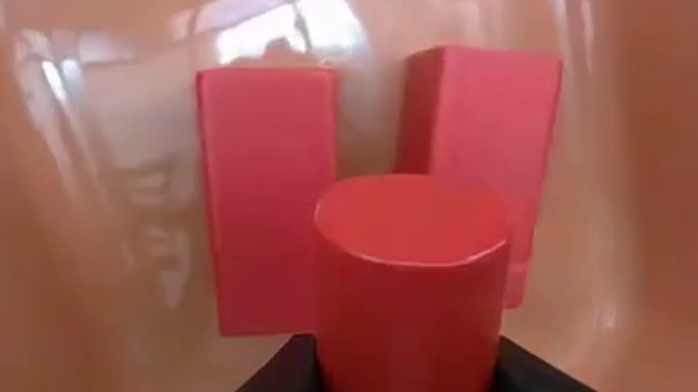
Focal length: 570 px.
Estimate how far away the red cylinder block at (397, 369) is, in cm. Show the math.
Physical size ≈ 2.5 cm
Opposite edges: (322, 369), (492, 369)
Apparent size = 492 - 322 = 170 px
Distance = focal length × physical size / apparent size = 570 × 2.5 / 170 = 8.4 cm
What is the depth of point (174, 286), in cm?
15.6
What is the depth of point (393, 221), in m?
0.081
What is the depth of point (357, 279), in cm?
7.5
